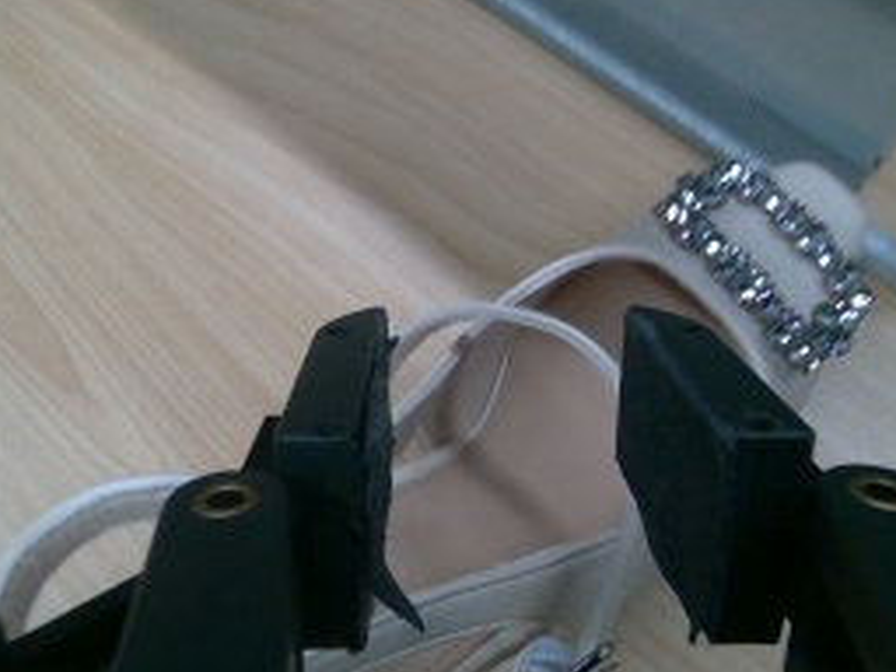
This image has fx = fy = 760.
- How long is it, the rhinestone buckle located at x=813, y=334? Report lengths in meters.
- 0.057 m
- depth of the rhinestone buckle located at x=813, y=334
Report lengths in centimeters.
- 18.4 cm
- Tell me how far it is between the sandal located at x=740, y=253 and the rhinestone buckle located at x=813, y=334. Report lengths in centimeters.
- 2.6 cm
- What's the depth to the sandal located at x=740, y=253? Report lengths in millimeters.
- 191 mm
